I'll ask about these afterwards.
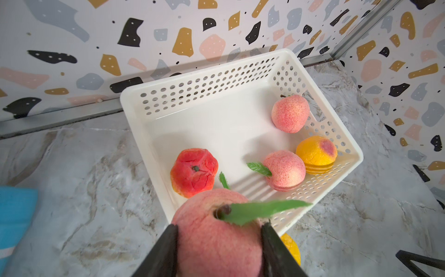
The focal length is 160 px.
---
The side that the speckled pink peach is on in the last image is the right.
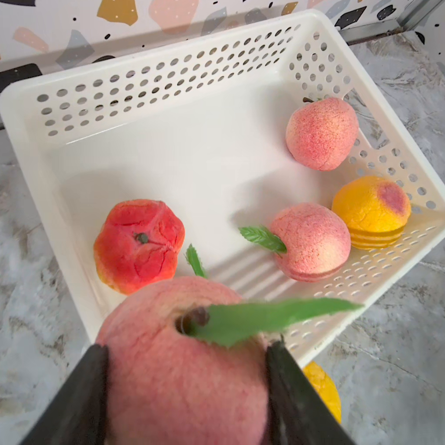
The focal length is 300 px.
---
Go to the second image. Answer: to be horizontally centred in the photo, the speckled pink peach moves left.
